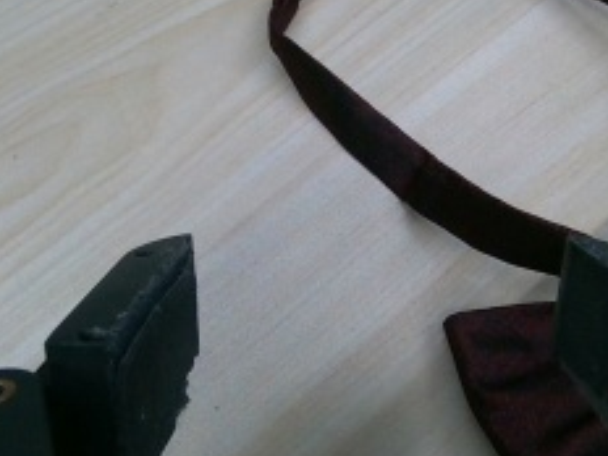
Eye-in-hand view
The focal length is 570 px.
Compute the depth of the surface at (114, 255) in camera coordinates. (in centimetres) No need to be exact. Digits only.

15

What's the camera's distance to the surface at (38, 87)? (in centimetres) No need to be exact. Digits only.

18

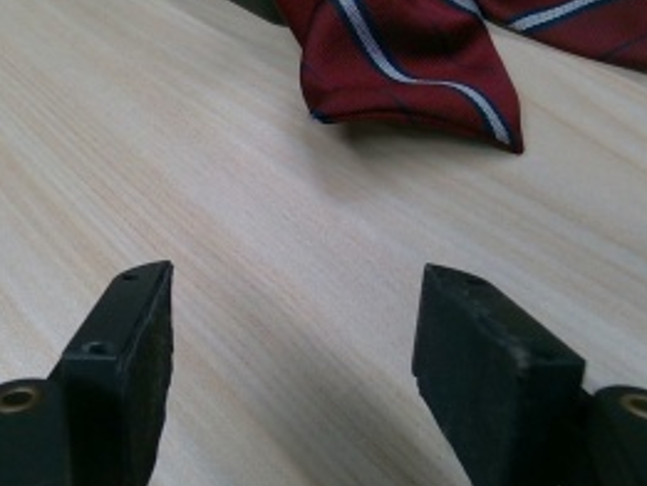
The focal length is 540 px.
Compute the depth of the surface at (583, 92) in camera coordinates. (in centimetres) No need to be exact. Digits only.

17

What's the camera's distance to the surface at (16, 95)? (in centimetres) No need to be exact. Digits only.

18

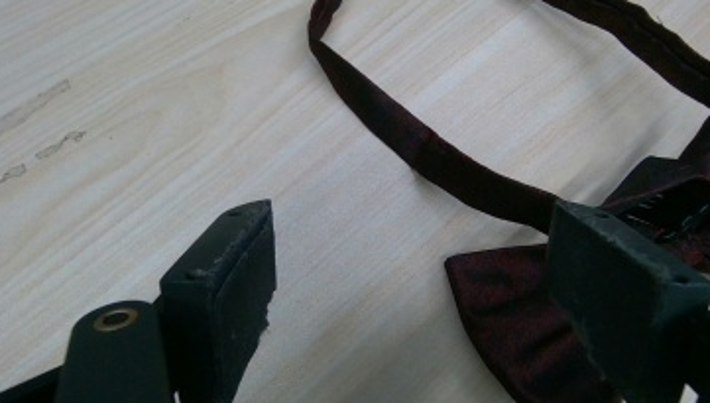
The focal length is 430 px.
Compute the depth of the surface at (376, 270) in camera coordinates. (in centimetres) No need to be exact. Digits only.

14

What's the camera's distance to the surface at (494, 262)? (in centimetres) No need to be exact. Digits only.

13

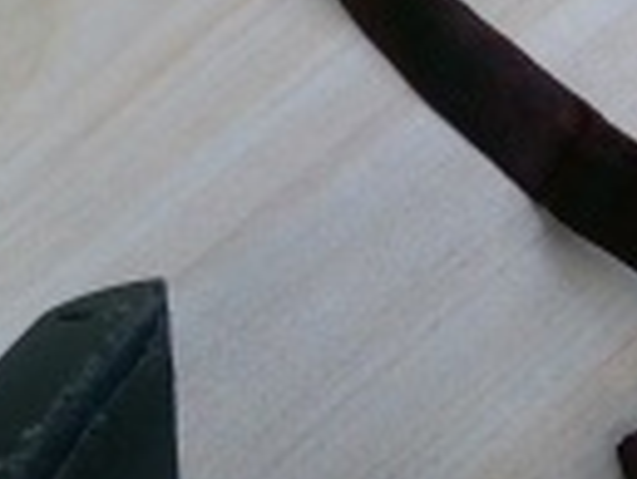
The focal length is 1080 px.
Compute the depth of the surface at (76, 466) in camera coordinates. (in centimetres) No need to be exact. Digits only.

8

What's the camera's distance to the surface at (545, 86)? (in centimetres) No need to be exact. Digits only.

15

